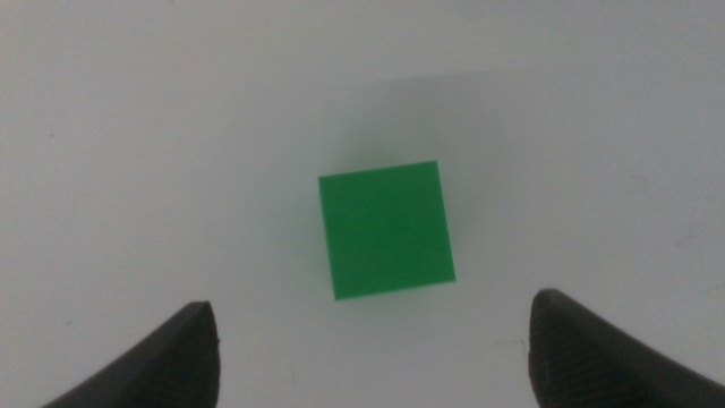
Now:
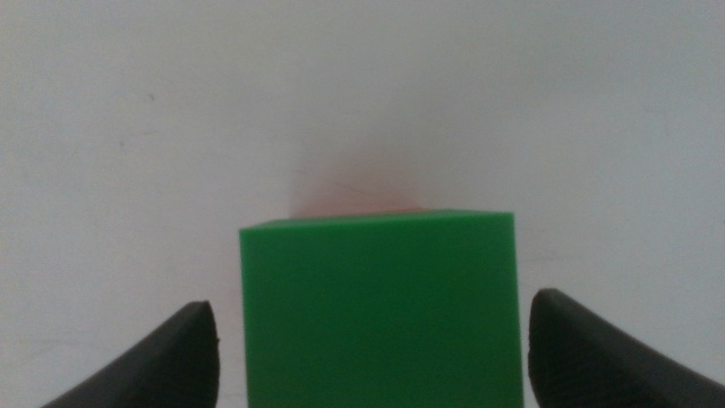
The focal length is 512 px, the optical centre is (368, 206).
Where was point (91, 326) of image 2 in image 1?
out of view
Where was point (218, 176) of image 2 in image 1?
out of view
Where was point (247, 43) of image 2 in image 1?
out of view
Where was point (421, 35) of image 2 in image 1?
out of view
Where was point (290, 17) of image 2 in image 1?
out of view
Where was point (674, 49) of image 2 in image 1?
out of view
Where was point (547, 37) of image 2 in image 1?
out of view
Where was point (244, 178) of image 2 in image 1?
out of view
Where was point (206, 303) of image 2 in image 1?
on the gripper
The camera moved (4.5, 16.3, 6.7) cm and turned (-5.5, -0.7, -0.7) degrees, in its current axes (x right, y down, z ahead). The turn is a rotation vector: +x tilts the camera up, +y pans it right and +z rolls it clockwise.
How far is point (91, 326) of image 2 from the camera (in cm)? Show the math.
Match in image 1: out of view, so can't triangulate
Depth: about 18.2 cm
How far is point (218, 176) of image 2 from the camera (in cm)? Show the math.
Match in image 1: out of view, so can't triangulate
Depth: about 18.3 cm
